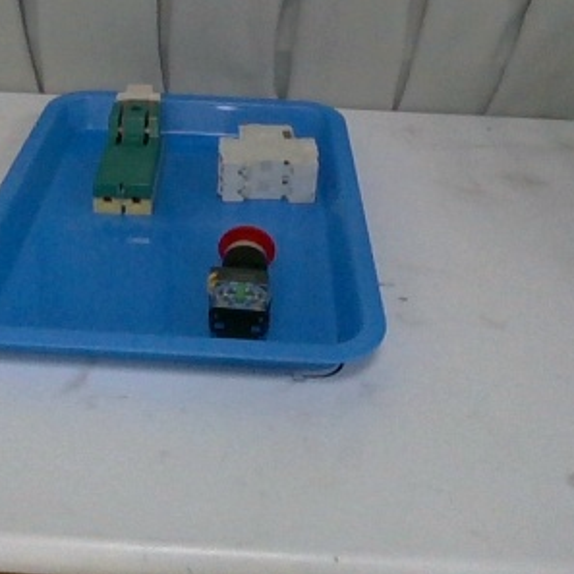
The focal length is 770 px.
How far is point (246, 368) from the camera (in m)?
0.459
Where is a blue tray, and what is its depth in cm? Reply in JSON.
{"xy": [64, 279], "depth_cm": 52.1}
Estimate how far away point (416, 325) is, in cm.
49.6
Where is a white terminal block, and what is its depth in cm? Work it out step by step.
Position in the image: (269, 163)
Edge pixels: (221, 163), (317, 163)
Apparent span = 317 − 221 = 96 px
True span ≈ 7.3 cm
Depth = focal length × true span ÷ apparent span = 770 × 7.3 ÷ 96 = 58.6 cm
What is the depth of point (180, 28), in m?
0.696
